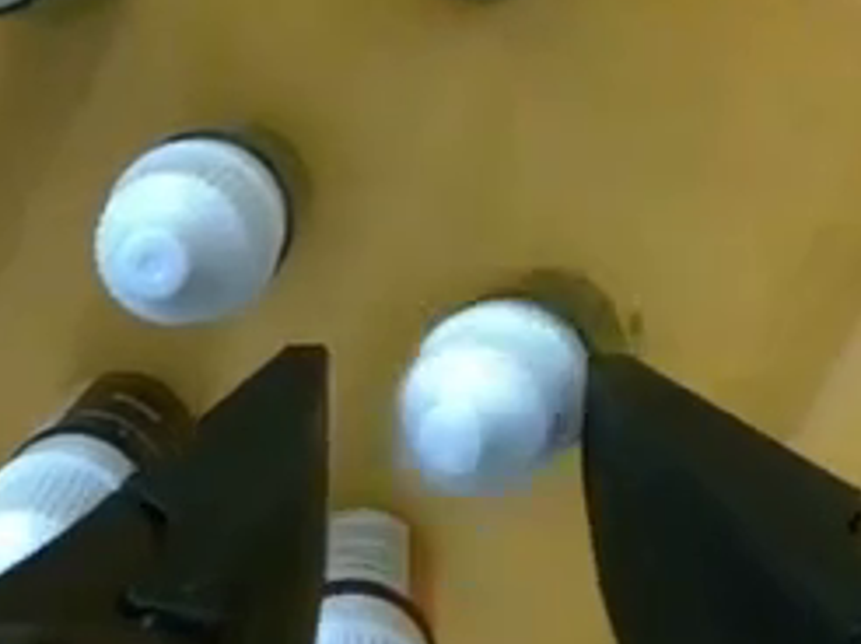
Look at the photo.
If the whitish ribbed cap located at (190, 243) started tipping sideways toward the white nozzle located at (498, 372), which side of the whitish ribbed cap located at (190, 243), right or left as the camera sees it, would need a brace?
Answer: right
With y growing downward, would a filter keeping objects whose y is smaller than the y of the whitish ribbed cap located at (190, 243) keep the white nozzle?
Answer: no
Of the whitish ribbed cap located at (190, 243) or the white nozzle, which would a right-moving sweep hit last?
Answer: the white nozzle
